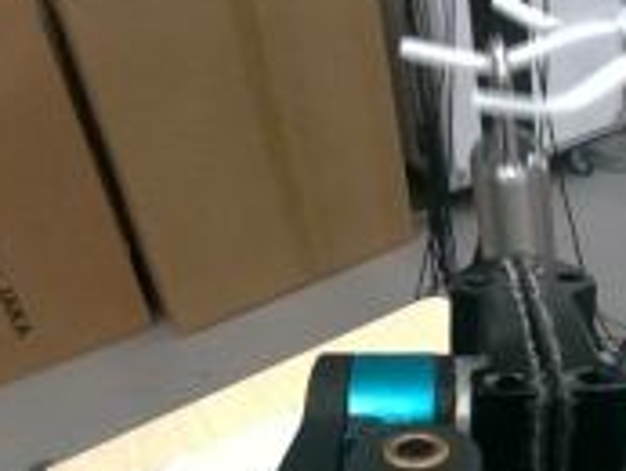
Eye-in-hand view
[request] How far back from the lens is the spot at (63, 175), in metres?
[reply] about 2.014 m
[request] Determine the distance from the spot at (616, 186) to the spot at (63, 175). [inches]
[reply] about 64.6 in
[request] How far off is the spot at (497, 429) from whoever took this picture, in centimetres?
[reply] about 7.7 cm
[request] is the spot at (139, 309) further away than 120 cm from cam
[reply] yes
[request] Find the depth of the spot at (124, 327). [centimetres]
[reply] about 220.6 cm
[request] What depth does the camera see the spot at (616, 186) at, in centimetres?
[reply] about 246.6 cm
